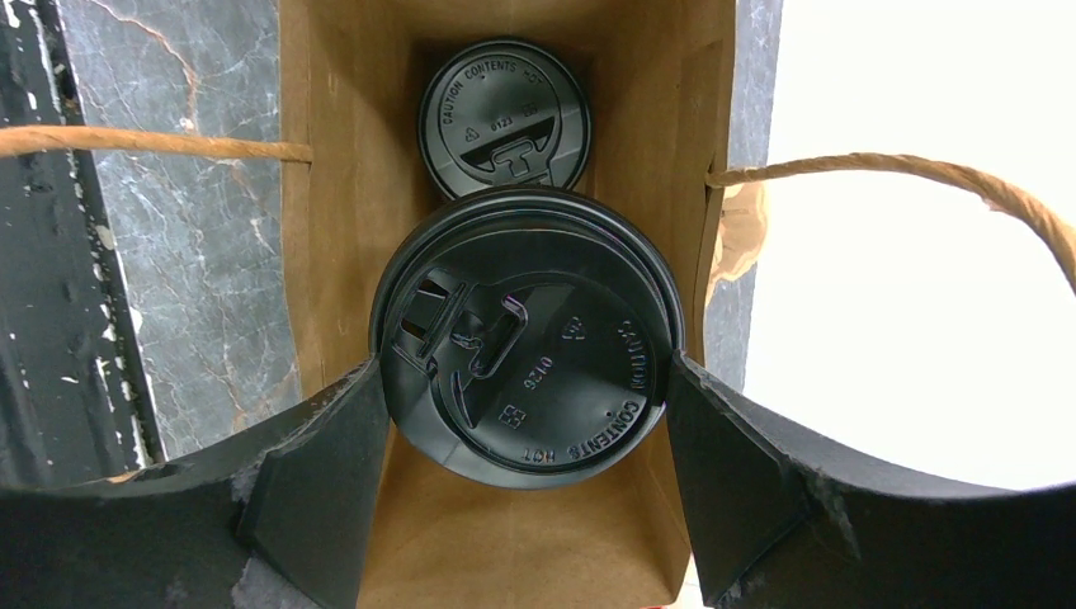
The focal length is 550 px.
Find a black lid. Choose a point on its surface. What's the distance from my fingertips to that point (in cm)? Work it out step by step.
Where the fingertips would meet: at (529, 368), depth ≈ 15.0 cm
Black lid: at (528, 320), depth ≈ 14.1 cm
Ahead = object depth - fingertip depth = 14.1 - 15.0 = -0.9 cm
Right of the fingertips ≈ 0.0 cm
Down from the fingertips ≈ -1.3 cm
Distance = sqrt(ahead^2 + right^2 + down^2) = sqrt((-0.9)^2 + 0.0^2 + (-1.3)^2) = 1.6 cm
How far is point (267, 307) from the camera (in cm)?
34.1
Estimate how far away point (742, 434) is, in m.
0.092
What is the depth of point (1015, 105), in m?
0.558
